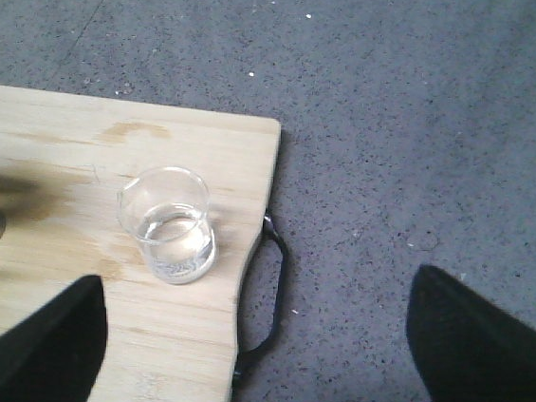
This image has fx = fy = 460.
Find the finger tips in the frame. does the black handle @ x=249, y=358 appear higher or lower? Lower.
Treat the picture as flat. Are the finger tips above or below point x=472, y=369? Above.
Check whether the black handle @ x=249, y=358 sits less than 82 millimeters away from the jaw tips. No.
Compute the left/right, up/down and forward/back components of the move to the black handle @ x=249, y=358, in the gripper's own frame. 6 millimeters left / 119 millimeters down / 114 millimeters forward.
